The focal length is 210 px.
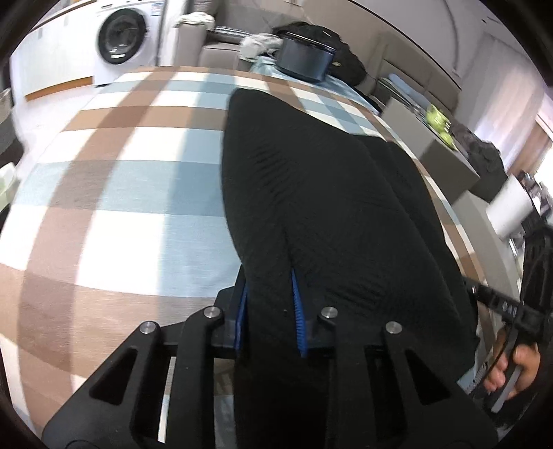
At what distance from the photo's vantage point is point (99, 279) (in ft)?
0.415

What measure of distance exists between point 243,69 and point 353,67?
1.012 metres

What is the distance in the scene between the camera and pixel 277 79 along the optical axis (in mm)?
531

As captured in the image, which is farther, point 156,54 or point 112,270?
point 156,54

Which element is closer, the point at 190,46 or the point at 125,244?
the point at 125,244

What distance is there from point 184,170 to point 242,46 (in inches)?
69.23

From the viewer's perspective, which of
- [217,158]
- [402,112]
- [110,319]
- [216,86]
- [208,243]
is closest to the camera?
[110,319]

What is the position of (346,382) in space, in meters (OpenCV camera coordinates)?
(0.022, 0.046, 0.043)

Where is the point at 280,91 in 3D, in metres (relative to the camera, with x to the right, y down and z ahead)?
(0.029, -0.315, 0.464)

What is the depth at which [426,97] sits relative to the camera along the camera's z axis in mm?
2139

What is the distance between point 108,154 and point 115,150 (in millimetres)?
11

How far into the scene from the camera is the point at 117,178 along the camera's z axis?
0.618 feet

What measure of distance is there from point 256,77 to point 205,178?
0.448 m

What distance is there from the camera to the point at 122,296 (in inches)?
5.00

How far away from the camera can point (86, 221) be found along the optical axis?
149mm

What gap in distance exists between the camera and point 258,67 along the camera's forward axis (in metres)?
1.246

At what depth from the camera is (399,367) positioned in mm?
44
